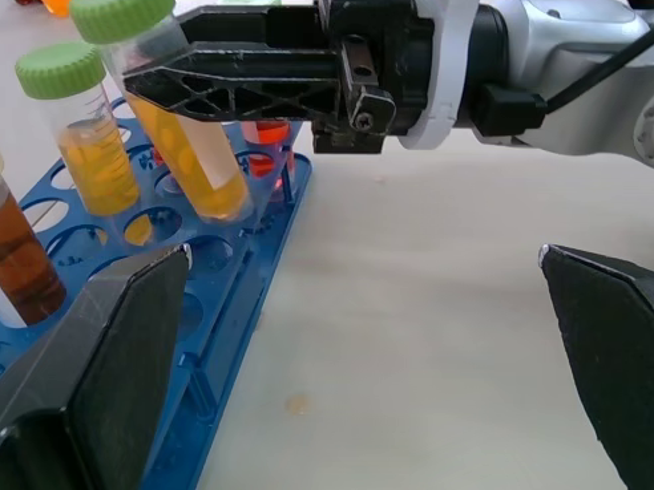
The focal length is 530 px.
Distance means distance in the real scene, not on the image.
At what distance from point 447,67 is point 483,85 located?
2.3 centimetres

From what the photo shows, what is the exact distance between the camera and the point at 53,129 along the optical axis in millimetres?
211

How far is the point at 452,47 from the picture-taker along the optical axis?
0.591 feet

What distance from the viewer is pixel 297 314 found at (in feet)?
0.870

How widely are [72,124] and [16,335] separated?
0.085m

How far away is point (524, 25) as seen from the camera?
191 millimetres

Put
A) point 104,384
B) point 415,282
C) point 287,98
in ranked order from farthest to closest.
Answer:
point 415,282
point 287,98
point 104,384

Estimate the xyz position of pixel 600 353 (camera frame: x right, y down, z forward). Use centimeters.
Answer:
(4.4, 1.8, 8.4)

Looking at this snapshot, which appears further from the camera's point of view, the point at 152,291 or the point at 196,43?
the point at 196,43

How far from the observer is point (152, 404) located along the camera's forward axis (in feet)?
0.262

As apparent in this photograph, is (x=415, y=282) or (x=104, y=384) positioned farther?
(x=415, y=282)

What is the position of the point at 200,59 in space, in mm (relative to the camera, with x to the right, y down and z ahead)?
(-43, -63, 175)

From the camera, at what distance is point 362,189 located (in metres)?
0.335

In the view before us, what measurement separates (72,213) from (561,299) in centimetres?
22.0

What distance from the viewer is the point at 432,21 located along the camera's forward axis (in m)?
0.181

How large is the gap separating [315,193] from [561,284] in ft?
0.814

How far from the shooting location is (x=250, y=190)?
25.0 cm

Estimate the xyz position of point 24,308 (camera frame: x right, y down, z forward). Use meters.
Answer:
(-0.109, 0.023, 0.188)

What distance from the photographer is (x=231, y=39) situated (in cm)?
20.8

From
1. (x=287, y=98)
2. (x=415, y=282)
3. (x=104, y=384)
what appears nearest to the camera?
(x=104, y=384)

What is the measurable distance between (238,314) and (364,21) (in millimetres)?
128

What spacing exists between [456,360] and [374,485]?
6.8 cm

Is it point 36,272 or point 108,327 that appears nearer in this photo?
point 108,327
